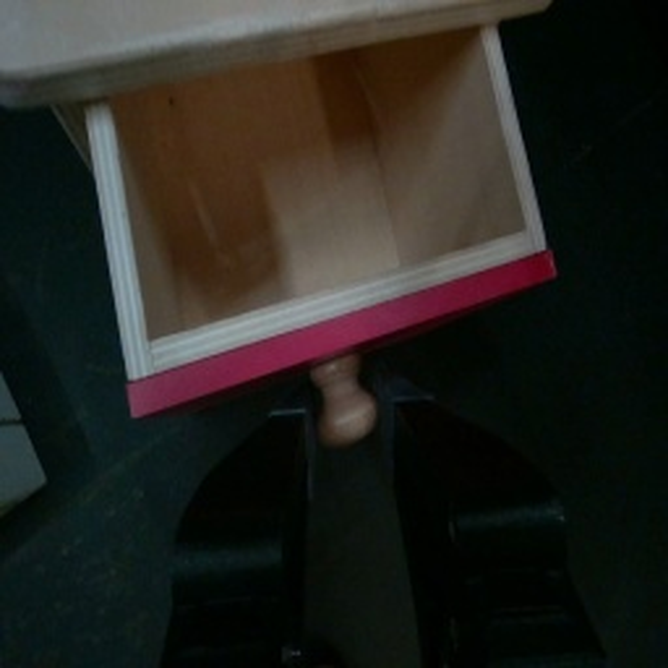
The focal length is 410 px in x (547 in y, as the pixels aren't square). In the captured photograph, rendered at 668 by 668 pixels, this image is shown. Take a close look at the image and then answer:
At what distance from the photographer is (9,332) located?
161 mm

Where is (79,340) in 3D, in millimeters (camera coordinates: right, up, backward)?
(-104, -1, -166)

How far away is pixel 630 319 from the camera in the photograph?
0.224 m

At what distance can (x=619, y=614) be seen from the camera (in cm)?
20.3

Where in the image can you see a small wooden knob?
[343, 408]

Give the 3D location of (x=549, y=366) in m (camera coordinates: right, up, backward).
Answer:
(0.111, -0.012, -0.211)

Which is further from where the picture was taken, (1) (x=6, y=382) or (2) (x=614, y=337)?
(2) (x=614, y=337)

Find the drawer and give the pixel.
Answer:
[327,199]

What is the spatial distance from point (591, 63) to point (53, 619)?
0.339 m

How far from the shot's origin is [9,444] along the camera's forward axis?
5.73 inches

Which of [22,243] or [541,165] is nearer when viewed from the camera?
[22,243]

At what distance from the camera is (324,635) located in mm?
173

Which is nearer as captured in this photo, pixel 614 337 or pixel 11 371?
pixel 11 371

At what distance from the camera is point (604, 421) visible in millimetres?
213

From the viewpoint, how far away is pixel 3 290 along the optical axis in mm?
163

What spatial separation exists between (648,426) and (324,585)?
0.603 ft

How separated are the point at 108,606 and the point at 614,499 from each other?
0.781 ft

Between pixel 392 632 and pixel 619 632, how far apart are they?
0.394 ft

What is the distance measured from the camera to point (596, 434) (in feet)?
0.695
